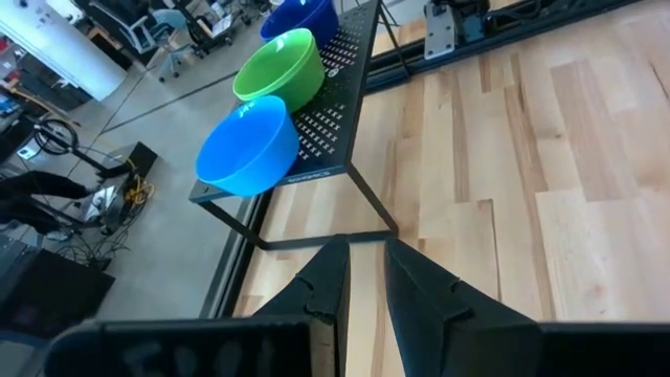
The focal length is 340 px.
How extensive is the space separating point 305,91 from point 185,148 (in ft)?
9.920

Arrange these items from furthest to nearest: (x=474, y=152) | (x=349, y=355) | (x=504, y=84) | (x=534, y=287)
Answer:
(x=504, y=84)
(x=474, y=152)
(x=349, y=355)
(x=534, y=287)

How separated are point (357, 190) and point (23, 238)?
11.118 ft

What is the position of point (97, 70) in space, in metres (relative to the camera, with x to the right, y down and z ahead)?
(-3.375, -1.701, 4.715)

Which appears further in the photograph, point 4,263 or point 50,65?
point 50,65

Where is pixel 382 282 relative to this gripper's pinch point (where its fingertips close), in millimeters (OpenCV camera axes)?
(43, 88, 293)

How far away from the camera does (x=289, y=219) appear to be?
0.547 metres

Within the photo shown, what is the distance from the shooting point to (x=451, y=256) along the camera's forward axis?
379mm

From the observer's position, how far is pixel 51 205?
114.79 inches

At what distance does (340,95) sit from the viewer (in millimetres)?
390

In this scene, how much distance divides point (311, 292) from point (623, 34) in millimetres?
563

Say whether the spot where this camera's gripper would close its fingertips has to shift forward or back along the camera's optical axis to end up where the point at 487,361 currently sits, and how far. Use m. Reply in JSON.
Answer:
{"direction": "back", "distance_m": 0.062}

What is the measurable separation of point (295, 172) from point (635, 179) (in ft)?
1.103

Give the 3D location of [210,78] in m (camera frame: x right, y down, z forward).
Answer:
(-1.436, -1.285, 3.817)

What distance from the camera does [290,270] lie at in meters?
0.485

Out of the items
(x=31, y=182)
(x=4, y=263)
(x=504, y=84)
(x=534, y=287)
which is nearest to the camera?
(x=534, y=287)

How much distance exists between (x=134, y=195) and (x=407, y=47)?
120.69 inches

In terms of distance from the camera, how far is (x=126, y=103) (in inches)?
190.95

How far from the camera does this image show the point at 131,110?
456.2cm

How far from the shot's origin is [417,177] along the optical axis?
0.466m

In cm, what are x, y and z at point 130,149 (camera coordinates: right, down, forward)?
(-197.0, -40.3, 319.4)

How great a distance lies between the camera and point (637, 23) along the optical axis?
429 millimetres

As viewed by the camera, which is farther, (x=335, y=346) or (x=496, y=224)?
(x=496, y=224)

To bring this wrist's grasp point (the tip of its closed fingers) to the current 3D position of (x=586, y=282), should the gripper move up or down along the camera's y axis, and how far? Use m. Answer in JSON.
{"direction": "down", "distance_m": 0.062}

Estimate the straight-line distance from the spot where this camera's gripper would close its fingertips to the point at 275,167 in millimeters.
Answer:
240

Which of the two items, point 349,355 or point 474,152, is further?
point 474,152

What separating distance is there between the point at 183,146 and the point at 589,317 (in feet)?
10.986
